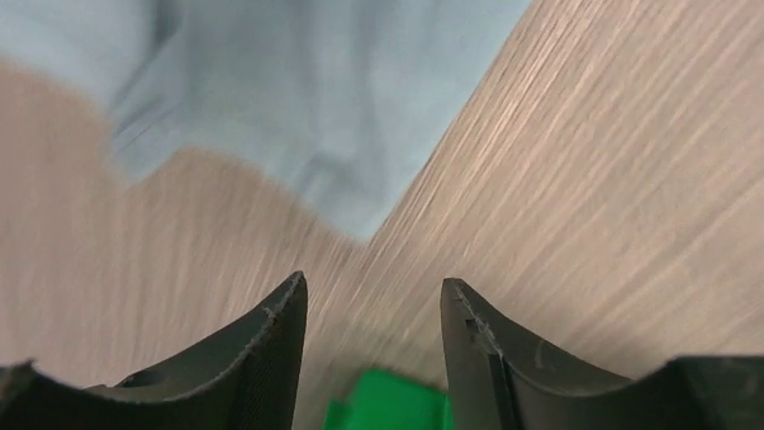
**Question:** Looking at the gripper, is the cloth at pixel (309, 46) off to its left or its right?
**Answer:** Left.

**Question:** In gripper-forward terms, how far away is the cloth at pixel (309, 46) from the tips?
**Answer:** 3.3in.

